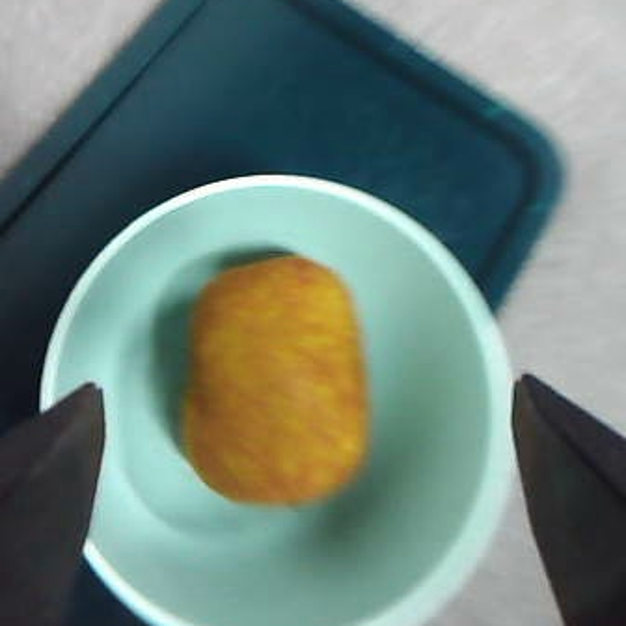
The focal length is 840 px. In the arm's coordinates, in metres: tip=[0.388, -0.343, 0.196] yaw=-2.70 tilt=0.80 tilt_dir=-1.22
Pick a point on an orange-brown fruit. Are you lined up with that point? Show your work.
Orange-brown fruit: at (274, 381)
Spot straight below the gripper: (277, 495)
Offset right in the picture ≈ -0.001 m
Offset up in the picture ≈ 0.028 m
Picture right, in the arm's axes = (cos(yaw), sin(yaw)) = (cos(-2.70), sin(-2.70)) = (-0.904, -0.427)
Picture up, in the arm's axes = (-sin(yaw), cos(yaw)) = (0.427, -0.904)
Move = offset right · picture right + offset up · picture up = -0.001 · (-0.904, -0.427) + 0.028 · (0.427, -0.904) = (0.013, -0.025) m
New position = tip + move = (0.388, -0.343) + (0.013, -0.025) = (0.401, -0.368) m
Length of the move = √(0.013² + (-0.025)²) = 0.028 m
Lined up (within 0.02 m)? 0.028 ≥ 0.02, so no
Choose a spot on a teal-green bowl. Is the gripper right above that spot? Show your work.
Teal-green bowl: at (440, 496)
Spot straight below the gripper: (277, 495)
Offset right in the picture ≈ 0.045 m
Offset up in the picture ≈ -0.001 m
Picture right, in the arm's axes = (cos(yaw), sin(yaw)) = (cos(-2.70), sin(-2.70)) = (-0.904, -0.427)
Picture up, in the arm's axes = (-sin(yaw), cos(yaw)) = (0.427, -0.904)
Move = offset right · picture right + offset up · picture up = 0.045 · (-0.904, -0.427) + (-0.001) · (0.427, -0.904) = (-0.041, -0.018) m
New position = tip + move = (0.388, -0.343) + (-0.041, -0.018) = (0.347, -0.361) m
Length of the move = √((-0.041)² + (-0.018)²) = 0.045 m
Lined up (within 0.02 m)? 0.045 ≥ 0.02, so no
